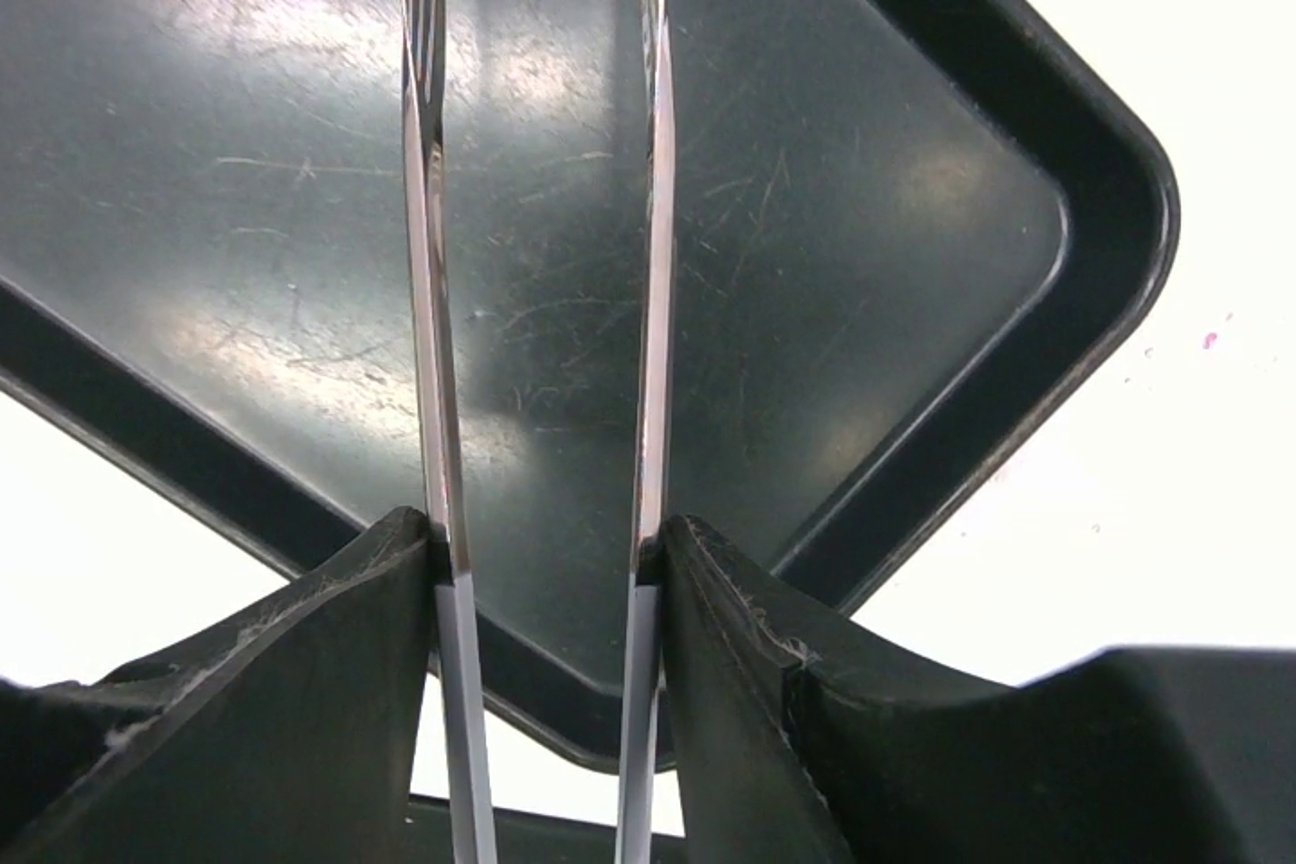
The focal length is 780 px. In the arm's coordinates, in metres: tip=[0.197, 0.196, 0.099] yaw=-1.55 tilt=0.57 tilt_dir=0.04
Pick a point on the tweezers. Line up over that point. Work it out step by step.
Tweezers: pixel (472, 819)
Going straight down, the gripper lands at: (551, 396)
Offset right in the picture: about -0.012 m
Offset up in the picture: about -0.041 m
Picture right, in the arm's axes = (cos(yaw), sin(yaw)) = (cos(-1.55), sin(-1.55)) = (0.021, -1.000)
Picture up, in the arm's axes = (-sin(yaw), cos(yaw)) = (1.000, 0.021)
Move = offset right * picture right + offset up * picture up = -0.012 * (0.021, -1.000) + (-0.041) * (1.000, 0.021) = (-0.041, 0.011) m
New position = tip + move = (0.197, 0.196) + (-0.041, 0.011) = (0.156, 0.207) m
Length of the move = sqrt((-0.041)^2 + 0.011^2) = 0.042 m
Lined up before moving (within 0.02 m)? 0.042 >= 0.02, so no
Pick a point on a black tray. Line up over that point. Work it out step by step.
Black tray: pixel (101, 184)
Going straight down, the gripper lands at: (551, 396)
Offset right in the picture: about -0.129 m
Offset up in the picture: about 0.063 m
Picture right, in the arm's axes = (cos(yaw), sin(yaw)) = (cos(-1.55), sin(-1.55)) = (0.021, -1.000)
Picture up, in the arm's axes = (-sin(yaw), cos(yaw)) = (1.000, 0.021)
Move = offset right * picture right + offset up * picture up = -0.129 * (0.021, -1.000) + 0.063 * (1.000, 0.021) = (0.060, 0.130) m
New position = tip + move = (0.197, 0.196) + (0.060, 0.130) = (0.257, 0.326) m
Length of the move = sqrt(0.060^2 + 0.130^2) = 0.143 m
Lined up before moving (within 0.02 m)? 0.143 >= 0.02, so no
